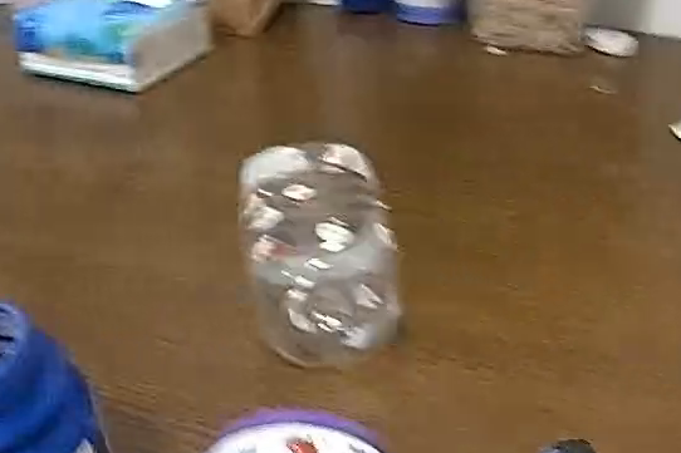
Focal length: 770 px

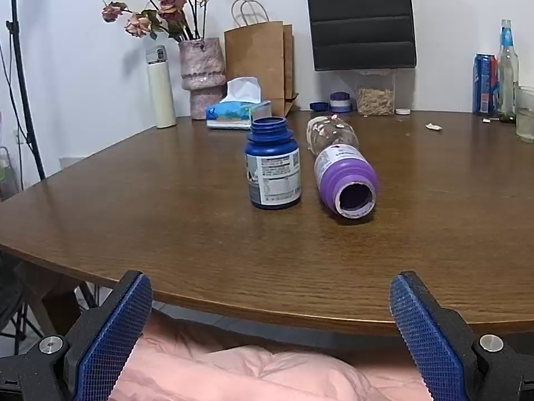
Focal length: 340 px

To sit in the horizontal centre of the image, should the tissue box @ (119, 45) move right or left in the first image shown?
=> right
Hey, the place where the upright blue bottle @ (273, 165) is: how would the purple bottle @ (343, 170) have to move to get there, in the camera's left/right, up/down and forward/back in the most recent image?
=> 72 mm left / 6 mm up / 35 mm forward
